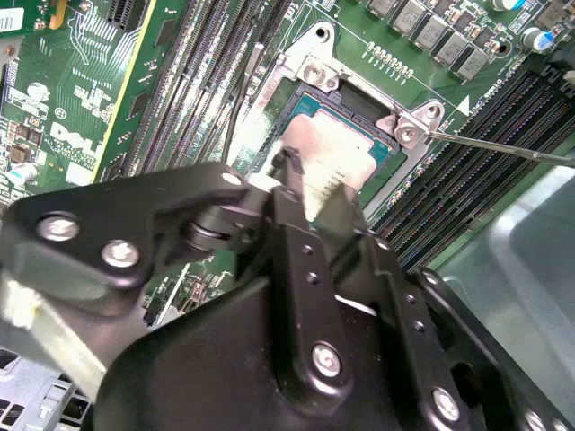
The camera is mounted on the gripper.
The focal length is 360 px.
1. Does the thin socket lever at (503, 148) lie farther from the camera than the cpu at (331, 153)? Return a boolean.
false
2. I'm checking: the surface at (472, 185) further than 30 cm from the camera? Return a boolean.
false
